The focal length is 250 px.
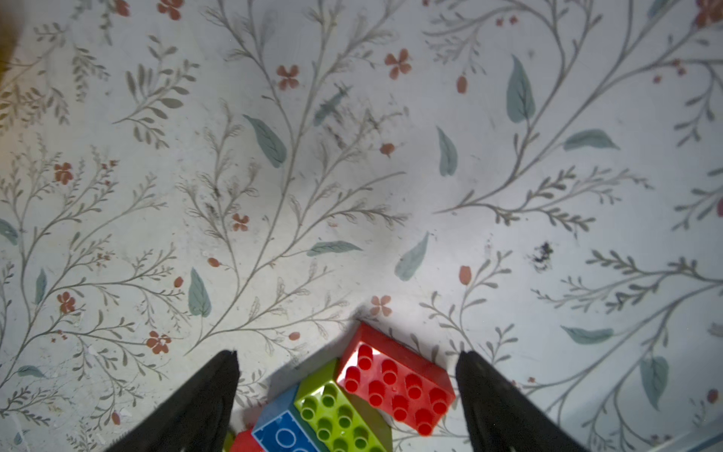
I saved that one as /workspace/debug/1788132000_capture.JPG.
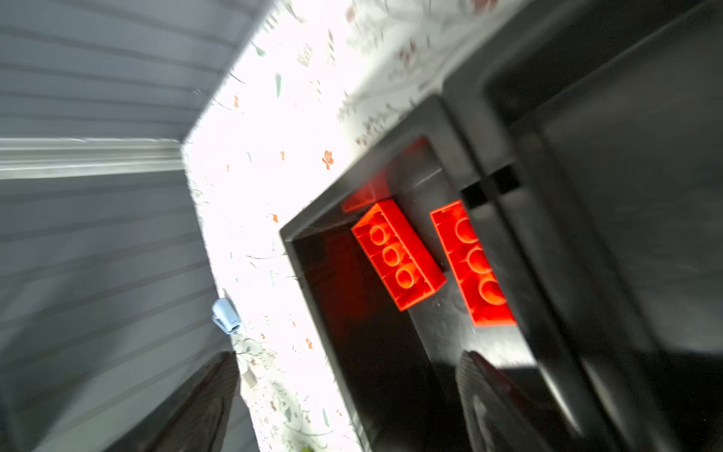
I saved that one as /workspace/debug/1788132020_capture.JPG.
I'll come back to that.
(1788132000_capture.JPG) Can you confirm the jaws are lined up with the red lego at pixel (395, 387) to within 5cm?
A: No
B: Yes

A

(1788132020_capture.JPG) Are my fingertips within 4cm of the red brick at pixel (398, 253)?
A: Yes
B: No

B

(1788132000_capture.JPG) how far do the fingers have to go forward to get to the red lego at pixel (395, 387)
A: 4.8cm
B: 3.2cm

B

